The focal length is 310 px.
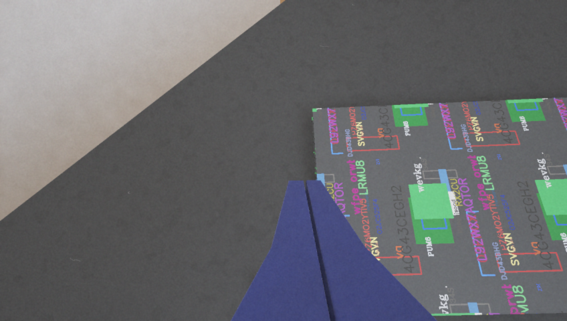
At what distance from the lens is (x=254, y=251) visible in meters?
0.191

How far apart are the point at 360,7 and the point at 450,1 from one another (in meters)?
0.076

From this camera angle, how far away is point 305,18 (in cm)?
25.9

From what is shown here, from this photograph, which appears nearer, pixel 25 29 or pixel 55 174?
pixel 25 29

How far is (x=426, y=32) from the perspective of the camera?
9.76 inches

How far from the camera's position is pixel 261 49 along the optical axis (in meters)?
0.249

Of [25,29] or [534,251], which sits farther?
[25,29]

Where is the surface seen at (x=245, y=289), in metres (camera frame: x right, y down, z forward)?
(-0.023, 0.077, 0.184)

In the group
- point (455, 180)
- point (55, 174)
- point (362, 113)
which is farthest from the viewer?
point (55, 174)

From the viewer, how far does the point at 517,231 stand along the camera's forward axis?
0.177 m

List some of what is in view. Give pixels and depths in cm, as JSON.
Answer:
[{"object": "book", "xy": [456, 198], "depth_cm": 18.5}]

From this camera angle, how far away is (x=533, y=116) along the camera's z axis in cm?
20.3

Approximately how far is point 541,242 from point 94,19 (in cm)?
62.0

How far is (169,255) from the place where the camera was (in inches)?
7.59

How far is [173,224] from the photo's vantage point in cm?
20.0

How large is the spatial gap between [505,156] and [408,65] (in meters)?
0.094

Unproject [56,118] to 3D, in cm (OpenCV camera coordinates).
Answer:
(-41.6, -7.8, 56.5)

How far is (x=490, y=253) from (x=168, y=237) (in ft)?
0.627
